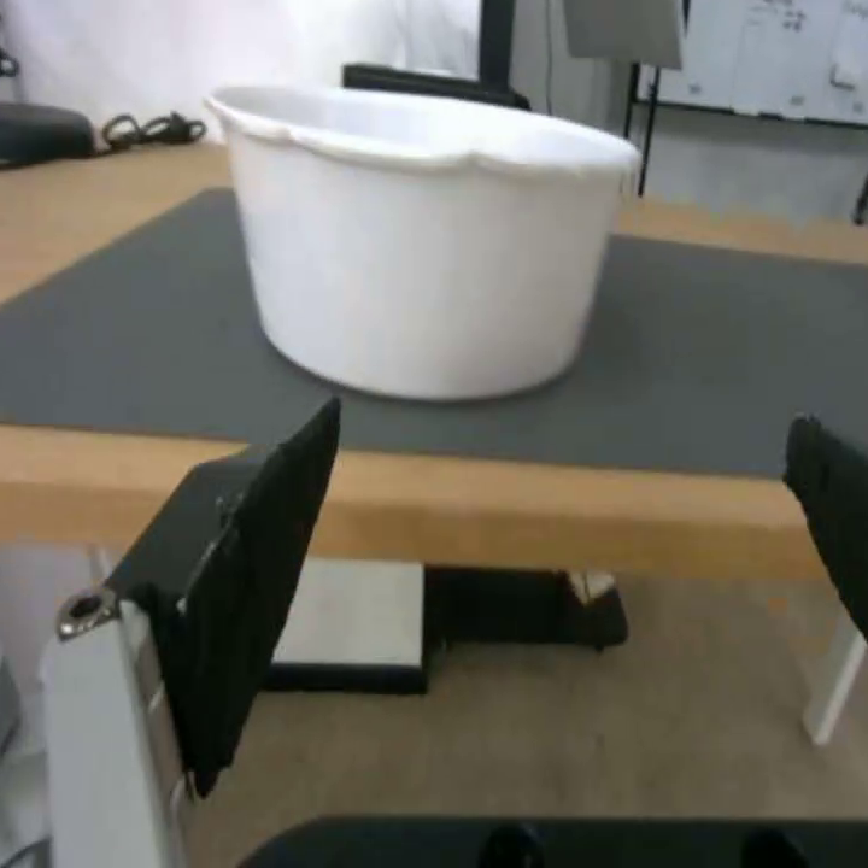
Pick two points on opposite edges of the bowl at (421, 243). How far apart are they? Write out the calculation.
Physical span ~ 18.4 cm
Edges: (241, 229), (604, 258)
Apparent span = sqrt((604 - 241)**2 + (258 - 229)**2) = 364 px
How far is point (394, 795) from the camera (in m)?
1.019
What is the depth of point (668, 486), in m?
0.273
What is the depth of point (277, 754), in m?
1.054
